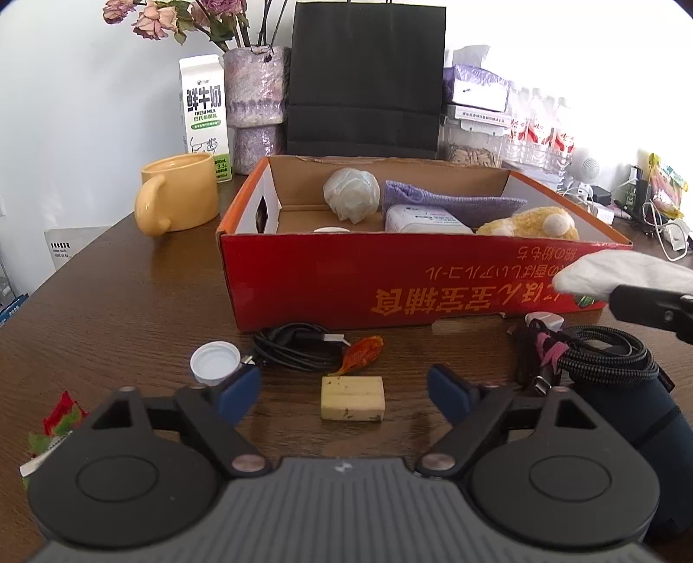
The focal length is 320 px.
When the white cap located at (215, 361) and the purple cloth located at (450, 203) are compared by distance to the camera, the closer is the white cap.
The wrapped ball located at (352, 195) is roughly 5.8 centimetres across.
When the yellow mug located at (177, 199) and the yellow eraser block located at (352, 392) are compared by camera distance, the farther is the yellow mug.
Of the two, the box located at (390, 285) and the wrapped ball located at (352, 195), the farther is the wrapped ball.
Measured from the camera, the orange wrapper located at (361, 353) is 17.9 centimetres away.
